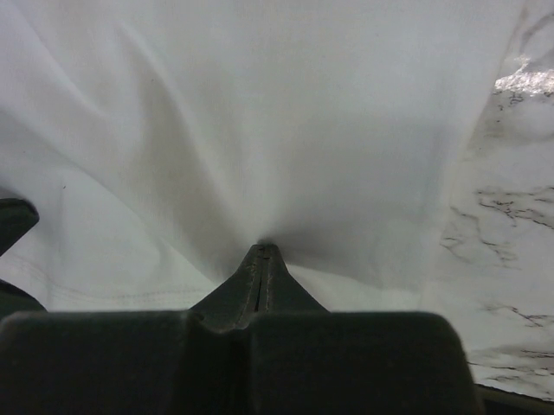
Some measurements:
Q1. Tell me how far into the scene the surface at <518, 244> sits, measured from the camera. Use mm. Return JSON.
A1. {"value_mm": 118}

Q2. Find the distance between the surface at <300, 97> and the camera. Use mm. Return JSON.
A2. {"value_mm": 106}

Q3. Measure how far the surface at <518, 244> and the surface at <362, 51> are from each other. Use mm. Return JSON.
A3. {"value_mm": 87}

Q4. How far away from the viewer does the surface at <281, 102> sit, in mm? Return JSON.
A4. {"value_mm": 108}

Q5. Is the surface at <421, 124> more distant from the camera than 50 mm? Return JSON.
A5. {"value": true}

Q6. How much distance lies between the surface at <421, 124> and the surface at <281, 102>, point to point, in mm? Return JSON.
A6. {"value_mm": 43}

